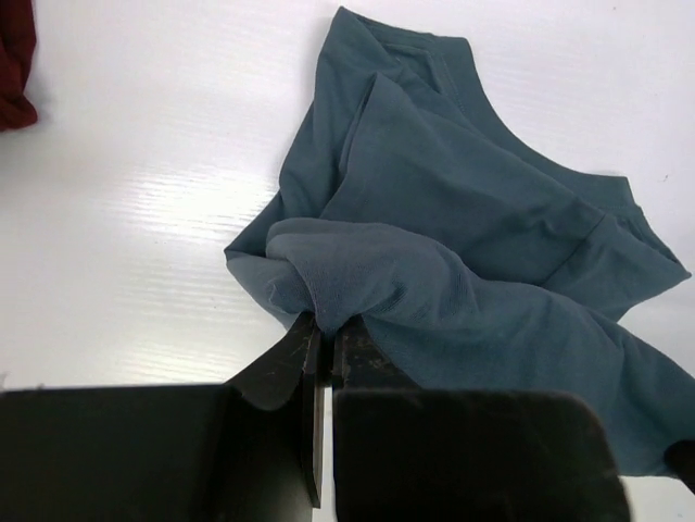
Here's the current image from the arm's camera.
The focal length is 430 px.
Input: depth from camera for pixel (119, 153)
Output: Depth: 29 centimetres.
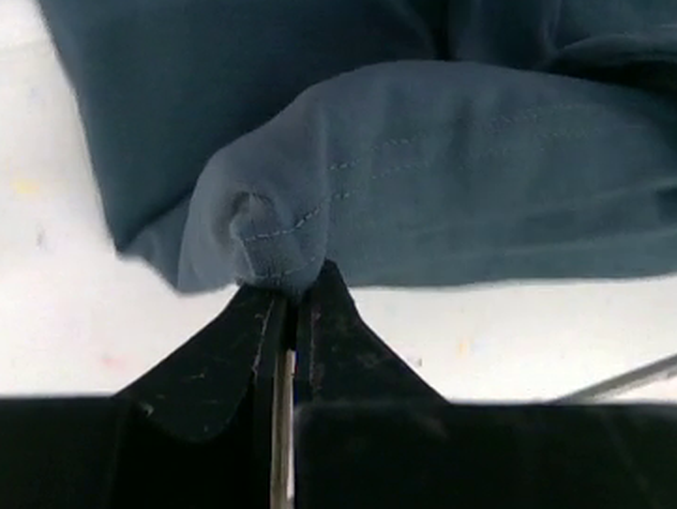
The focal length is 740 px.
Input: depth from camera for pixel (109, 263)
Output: Depth: 26 centimetres.
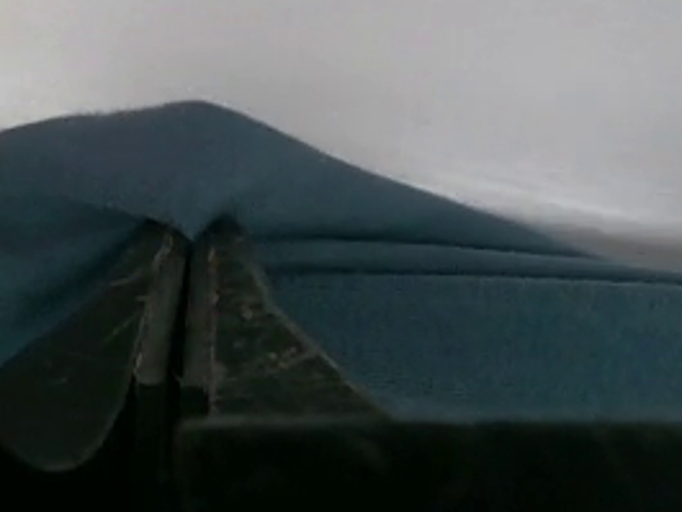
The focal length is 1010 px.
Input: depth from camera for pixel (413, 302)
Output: Depth: 21 centimetres.
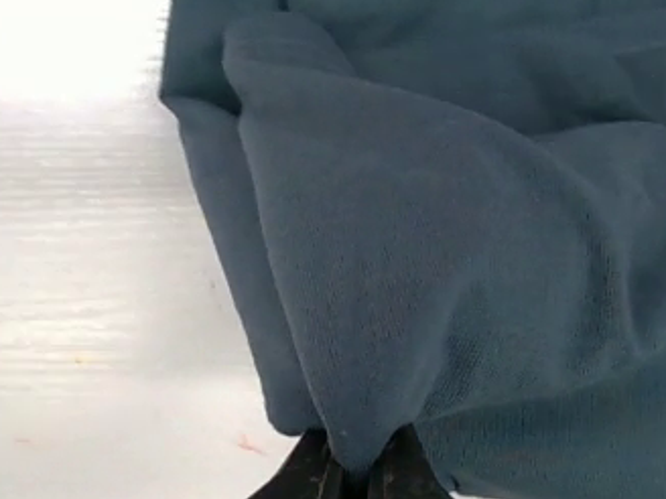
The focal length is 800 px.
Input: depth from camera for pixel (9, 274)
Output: Depth: 29 centimetres.
